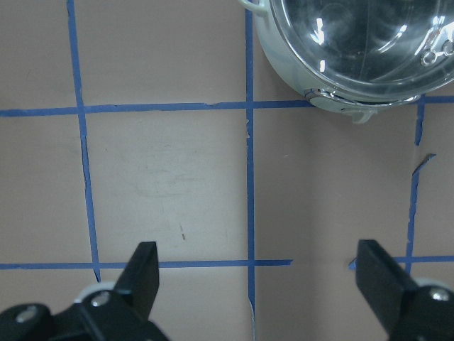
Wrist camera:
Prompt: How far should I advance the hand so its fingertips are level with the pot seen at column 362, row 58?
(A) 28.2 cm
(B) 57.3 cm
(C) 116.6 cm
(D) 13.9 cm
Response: A

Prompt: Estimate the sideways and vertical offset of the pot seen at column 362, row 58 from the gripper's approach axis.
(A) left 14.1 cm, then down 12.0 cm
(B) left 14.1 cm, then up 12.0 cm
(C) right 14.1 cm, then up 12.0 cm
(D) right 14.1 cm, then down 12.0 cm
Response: C

